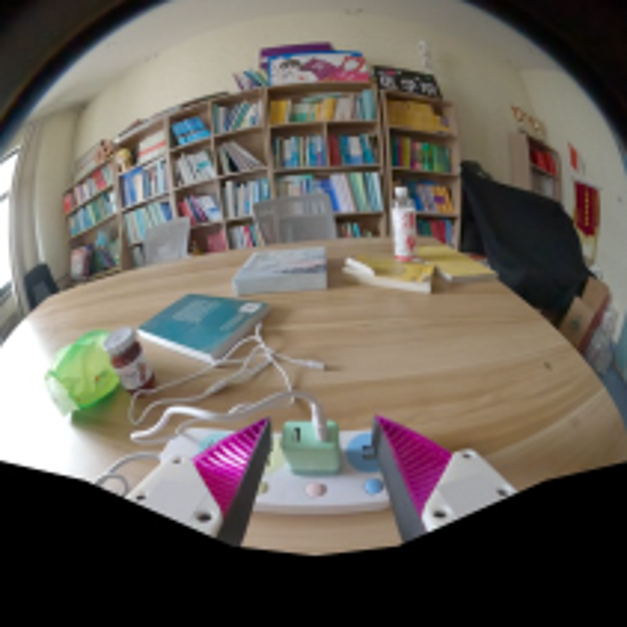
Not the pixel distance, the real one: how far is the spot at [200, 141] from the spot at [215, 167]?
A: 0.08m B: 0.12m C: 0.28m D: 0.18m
C
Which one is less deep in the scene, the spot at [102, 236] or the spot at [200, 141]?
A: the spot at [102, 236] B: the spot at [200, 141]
B
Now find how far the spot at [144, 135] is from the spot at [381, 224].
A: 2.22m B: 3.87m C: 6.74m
A
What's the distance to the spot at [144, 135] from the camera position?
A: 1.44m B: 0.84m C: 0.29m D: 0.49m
A
